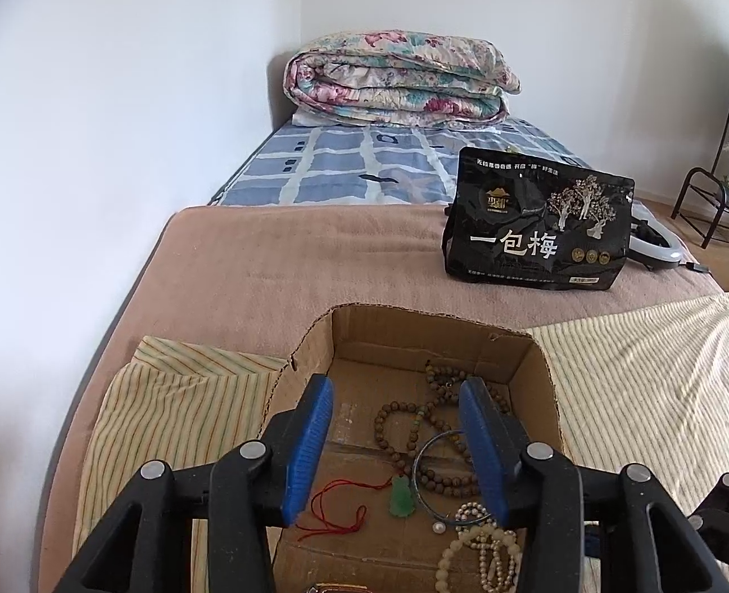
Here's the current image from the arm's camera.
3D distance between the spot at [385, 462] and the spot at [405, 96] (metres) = 1.03
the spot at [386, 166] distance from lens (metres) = 0.68
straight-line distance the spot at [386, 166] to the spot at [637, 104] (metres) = 1.71
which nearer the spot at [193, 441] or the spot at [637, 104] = spot at [193, 441]
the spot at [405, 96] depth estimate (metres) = 0.94
